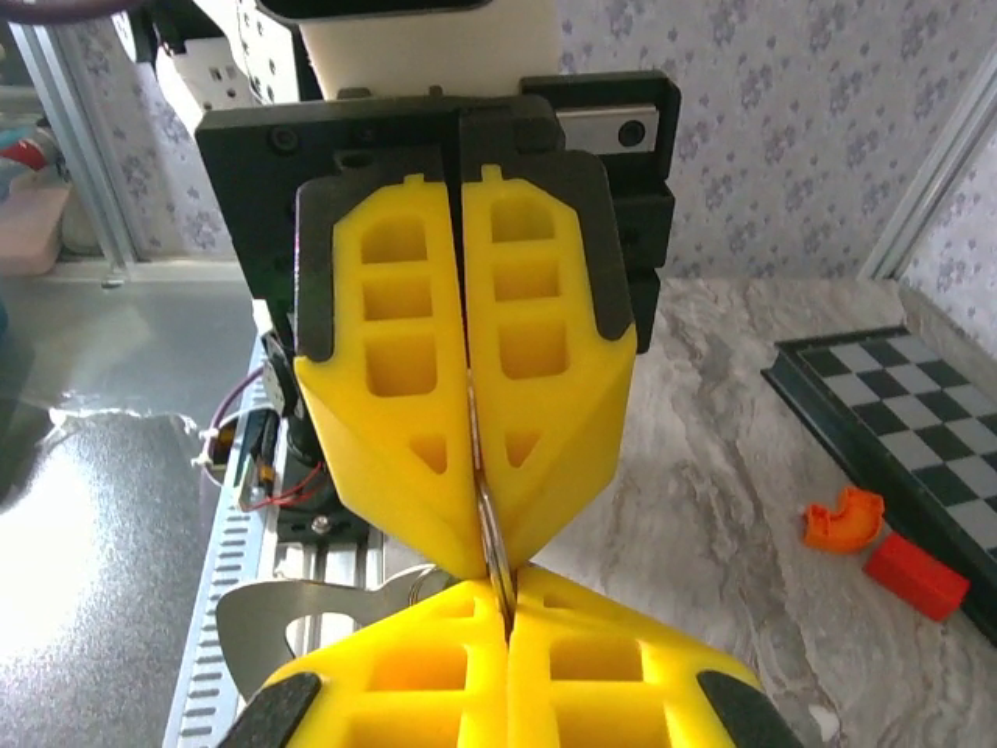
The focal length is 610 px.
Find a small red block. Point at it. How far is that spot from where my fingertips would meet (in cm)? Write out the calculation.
Where the fingertips would meet: at (507, 605), depth: about 9.3 cm
Small red block: at (901, 568), depth: about 46.4 cm
Ahead = object depth - fingertip depth = 46.4 - 9.3 = 37.1 cm
Right of the fingertips: about 30.8 cm
Down from the fingertips: about 11.4 cm
Straight-line distance = sqrt(ahead^2 + right^2 + down^2) = sqrt(37.1^2 + 30.8^2 + 11.4^2) = 49.5 cm
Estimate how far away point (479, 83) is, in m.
0.130
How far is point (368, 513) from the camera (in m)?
0.102
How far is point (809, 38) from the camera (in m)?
0.665
